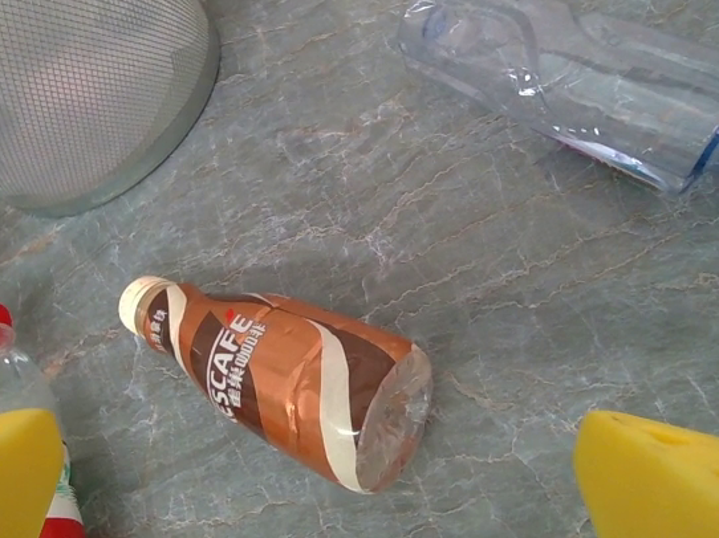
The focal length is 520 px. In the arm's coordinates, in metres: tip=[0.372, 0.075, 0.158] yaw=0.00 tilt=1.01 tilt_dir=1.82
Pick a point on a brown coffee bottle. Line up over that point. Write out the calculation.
Brown coffee bottle: pixel (284, 376)
Where the gripper would land: (448, 484)
Offset right in the picture: about -0.045 m
Offset up in the picture: about 0.034 m
Picture right, in the arm's axes = (cos(yaw), sin(yaw)) = (cos(0.00), sin(0.00)) = (1.000, 0.000)
Picture up, in the arm's axes = (-sin(yaw), cos(yaw)) = (0.000, 1.000)
Move = offset right * picture right + offset up * picture up = -0.045 * (1.000, 0.000) + 0.034 * (0.000, 1.000) = (-0.045, 0.034) m
Target = tip + move = (0.372, 0.075) + (-0.045, 0.034) = (0.327, 0.109) m
Length of the move = sqrt((-0.045)^2 + 0.034^2) = 0.056 m
Lined up before the move (within 0.02 m)? 0.056 >= 0.02, so no
